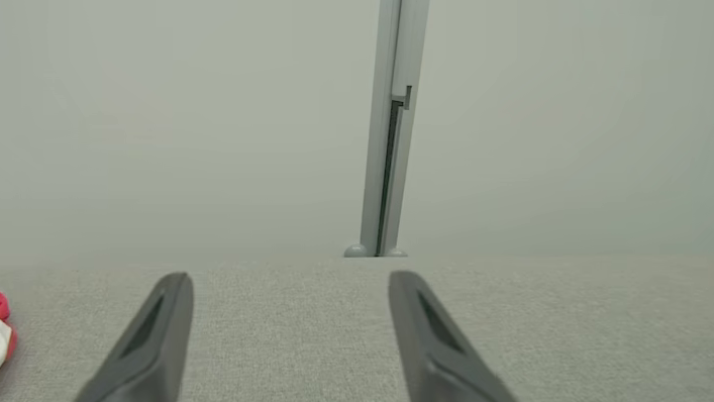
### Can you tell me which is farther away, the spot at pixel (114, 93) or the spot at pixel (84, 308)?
The farther one is the spot at pixel (114, 93).

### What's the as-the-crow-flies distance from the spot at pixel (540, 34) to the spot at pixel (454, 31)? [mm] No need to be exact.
It's about 130 millimeters.

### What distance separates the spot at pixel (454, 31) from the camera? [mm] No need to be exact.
That's 764 millimeters.

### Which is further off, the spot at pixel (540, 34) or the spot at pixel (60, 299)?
The more distant is the spot at pixel (540, 34).

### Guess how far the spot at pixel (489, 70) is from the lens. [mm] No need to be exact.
Looks like 790 millimeters.

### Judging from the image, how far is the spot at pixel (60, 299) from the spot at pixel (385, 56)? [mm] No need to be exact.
562 millimeters

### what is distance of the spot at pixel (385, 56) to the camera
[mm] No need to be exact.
Somewhere near 770 millimeters.

